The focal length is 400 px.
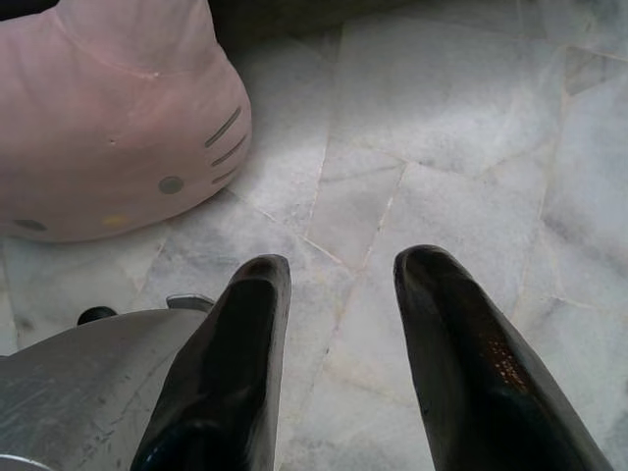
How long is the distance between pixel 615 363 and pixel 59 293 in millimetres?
902

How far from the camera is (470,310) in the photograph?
0.068 m

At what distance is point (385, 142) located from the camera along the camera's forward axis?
0.662 meters

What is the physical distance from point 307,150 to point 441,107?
0.243m

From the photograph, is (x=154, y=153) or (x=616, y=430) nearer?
(x=154, y=153)

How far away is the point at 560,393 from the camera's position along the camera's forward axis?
0.060 metres

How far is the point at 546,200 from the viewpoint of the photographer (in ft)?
2.161

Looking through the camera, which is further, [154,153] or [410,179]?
[410,179]

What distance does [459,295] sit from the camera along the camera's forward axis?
0.072 m

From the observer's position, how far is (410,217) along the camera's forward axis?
64.7cm

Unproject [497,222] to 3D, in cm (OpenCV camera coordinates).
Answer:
(30.6, -1.6, 65.1)

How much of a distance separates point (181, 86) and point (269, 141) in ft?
0.828

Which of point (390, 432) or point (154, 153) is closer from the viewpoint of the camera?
point (154, 153)

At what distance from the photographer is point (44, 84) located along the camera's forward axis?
36.3 cm

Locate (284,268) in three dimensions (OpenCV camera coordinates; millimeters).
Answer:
(-7, 8, 90)

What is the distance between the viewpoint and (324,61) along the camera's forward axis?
679mm

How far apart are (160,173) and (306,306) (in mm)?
298
